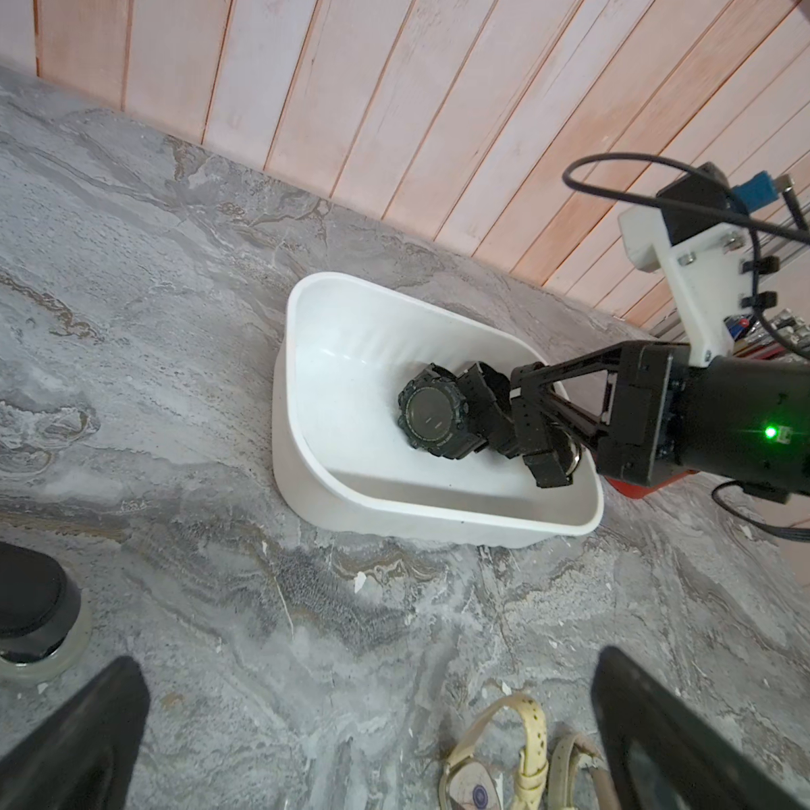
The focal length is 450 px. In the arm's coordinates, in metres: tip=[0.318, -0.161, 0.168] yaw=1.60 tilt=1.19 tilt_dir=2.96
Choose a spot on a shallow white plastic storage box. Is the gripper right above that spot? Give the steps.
Shallow white plastic storage box: pixel (364, 335)
Where the gripper would land: (209, 738)
Gap right in the image ≈ 0.058 m
Gap up in the image ≈ 0.239 m
Image right, in the arm's axes = (cos(yaw), sin(yaw)) = (cos(1.60), sin(1.60)) = (-0.029, 1.000)
Image up, in the arm's axes = (-sin(yaw), cos(yaw)) = (-1.000, -0.029)
Move = gap right · image right + gap up · image up = 0.058 · (-0.029, 1.000) + 0.239 · (-1.000, -0.029) = (-0.241, 0.051) m
New position = tip + move = (0.318, -0.161) + (-0.241, 0.051) = (0.077, -0.110) m
Distance to move = √((-0.241)² + 0.051²) = 0.246 m
Lined up (within 0.02 m)? 0.246 ≥ 0.02, so no
